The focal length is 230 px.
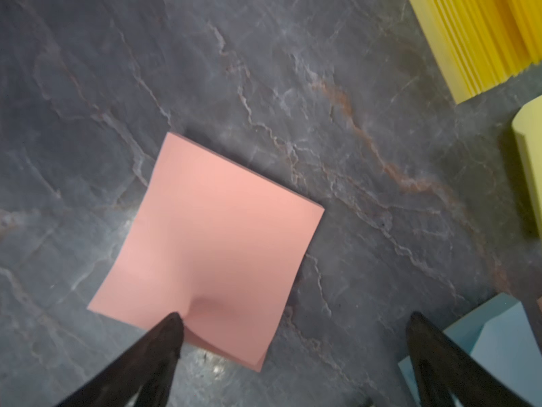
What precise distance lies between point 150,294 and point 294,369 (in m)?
0.081

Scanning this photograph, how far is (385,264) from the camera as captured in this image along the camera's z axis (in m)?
0.123

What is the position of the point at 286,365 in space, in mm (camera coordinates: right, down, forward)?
(9, 79, 122)

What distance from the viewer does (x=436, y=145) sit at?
0.121 m

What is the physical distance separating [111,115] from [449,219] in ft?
0.603

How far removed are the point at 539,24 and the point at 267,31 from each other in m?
0.122

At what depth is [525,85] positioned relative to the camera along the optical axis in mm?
124

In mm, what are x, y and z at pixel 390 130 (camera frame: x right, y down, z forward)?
(66, -38, 119)

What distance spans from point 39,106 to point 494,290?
0.256 meters

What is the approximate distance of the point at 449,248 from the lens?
0.124 metres

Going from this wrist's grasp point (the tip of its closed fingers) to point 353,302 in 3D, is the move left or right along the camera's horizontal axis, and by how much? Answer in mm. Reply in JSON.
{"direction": "right", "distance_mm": 36}

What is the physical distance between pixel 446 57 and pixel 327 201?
98 mm

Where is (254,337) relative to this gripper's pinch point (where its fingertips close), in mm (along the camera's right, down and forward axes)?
(-18, 15, 23)

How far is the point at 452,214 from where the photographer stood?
0.124 meters

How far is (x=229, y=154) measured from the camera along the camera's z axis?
0.378 ft

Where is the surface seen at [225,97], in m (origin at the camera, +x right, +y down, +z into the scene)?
(-0.022, -0.049, 0.114)

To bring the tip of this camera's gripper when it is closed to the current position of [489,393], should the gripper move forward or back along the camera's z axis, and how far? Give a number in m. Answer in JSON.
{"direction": "back", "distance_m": 0.041}

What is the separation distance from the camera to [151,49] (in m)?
0.111

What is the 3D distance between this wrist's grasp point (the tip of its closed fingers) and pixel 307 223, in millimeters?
45

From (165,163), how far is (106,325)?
0.076 meters

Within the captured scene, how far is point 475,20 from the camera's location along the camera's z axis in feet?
0.320

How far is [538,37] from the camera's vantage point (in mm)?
88
